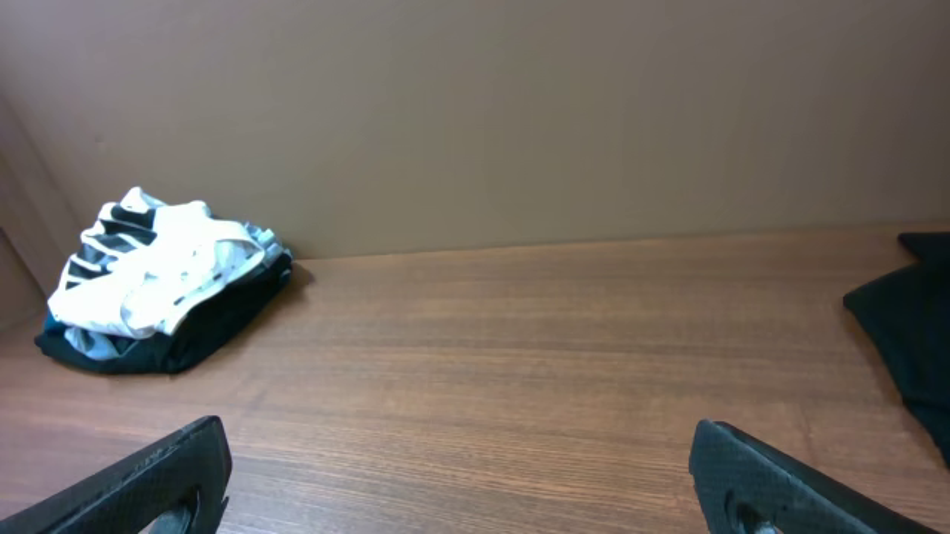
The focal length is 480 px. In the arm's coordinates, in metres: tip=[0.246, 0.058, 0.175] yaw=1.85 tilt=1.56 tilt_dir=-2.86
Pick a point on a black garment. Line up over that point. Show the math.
Black garment: at (898, 304)
Spot straight below the gripper: below the image
Error right in the image: about 0.309 m
Error up in the image: about 0.263 m
Image right, in the arm's axes = (cos(yaw), sin(yaw)) = (cos(1.85), sin(1.85)) = (-0.276, 0.961)
Image up, in the arm's axes = (-sin(yaw), cos(yaw)) = (-0.961, -0.276)
Move = error right * image right + error up * image up = 0.309 * (-0.276, 0.961) + 0.263 * (-0.961, -0.276) = (-0.338, 0.224) m
Goal = tip + move = (0.246, 0.058) + (-0.338, 0.224) = (-0.092, 0.282) m
Distance to move = sqrt((-0.338)^2 + 0.224^2) = 0.405 m
Lined up to begin with (within 0.02 m)? 0.405 >= 0.02, so no
